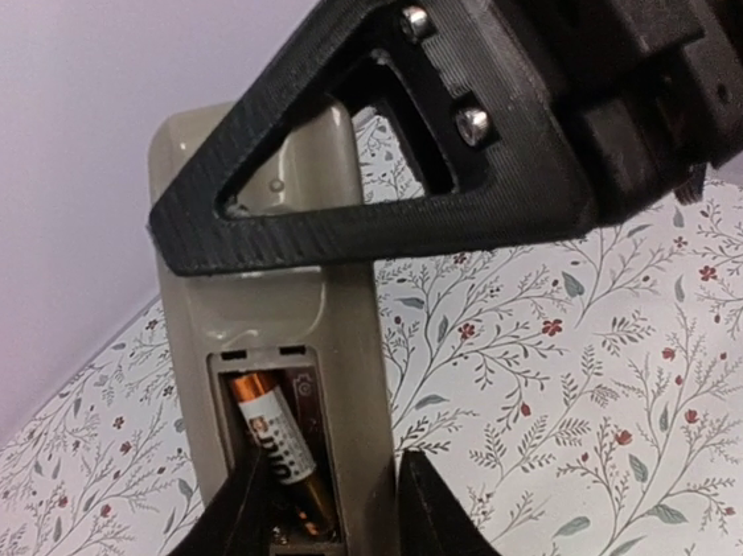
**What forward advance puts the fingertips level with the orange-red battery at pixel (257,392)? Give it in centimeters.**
0.7 cm

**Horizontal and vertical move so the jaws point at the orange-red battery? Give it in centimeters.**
1.7 cm to the left, 1.9 cm up

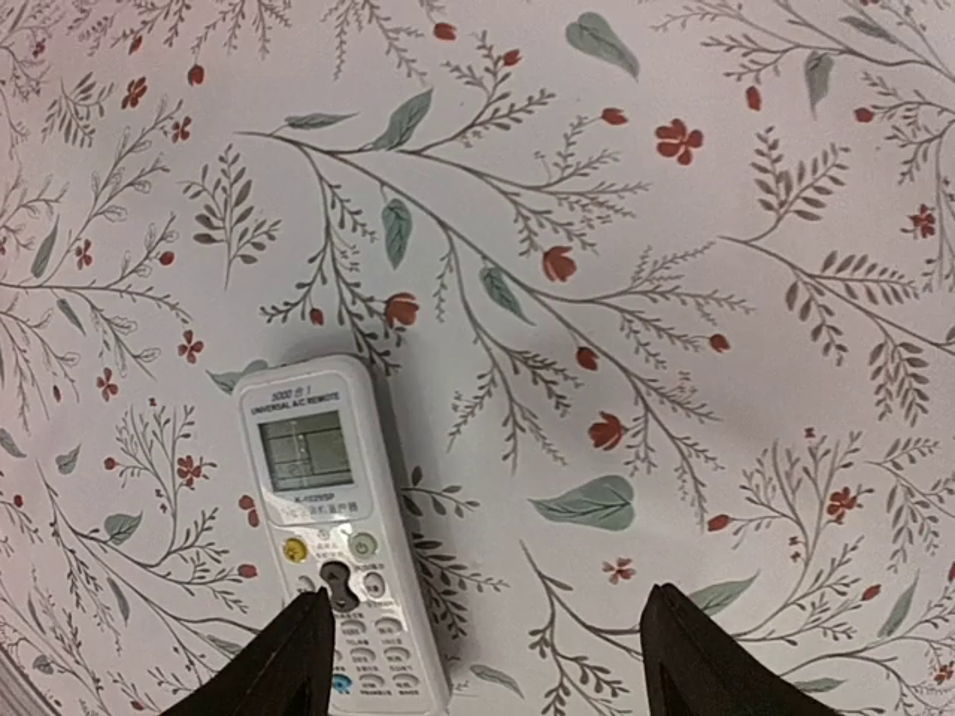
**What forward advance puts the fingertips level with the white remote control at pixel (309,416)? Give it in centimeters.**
6.4 cm

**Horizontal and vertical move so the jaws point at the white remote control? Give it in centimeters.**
5.2 cm to the left, 0.9 cm up

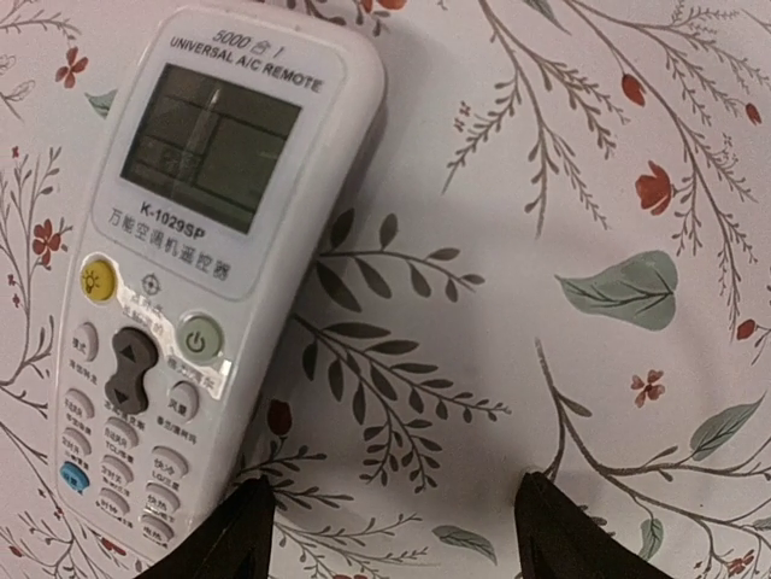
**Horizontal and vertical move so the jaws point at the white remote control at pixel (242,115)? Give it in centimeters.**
2.5 cm to the left, 8.7 cm up

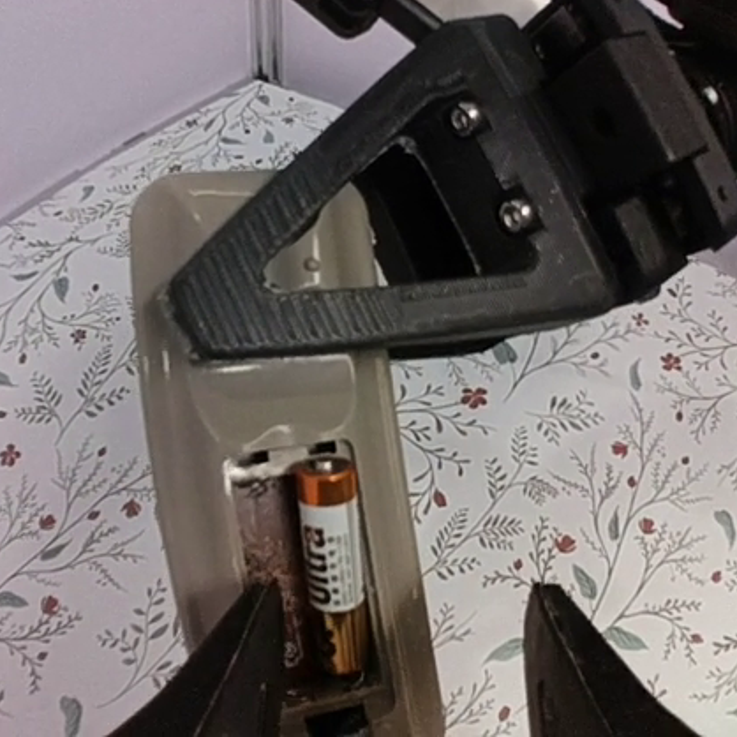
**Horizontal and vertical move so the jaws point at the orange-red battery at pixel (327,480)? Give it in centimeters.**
1.3 cm to the left, 2.0 cm up

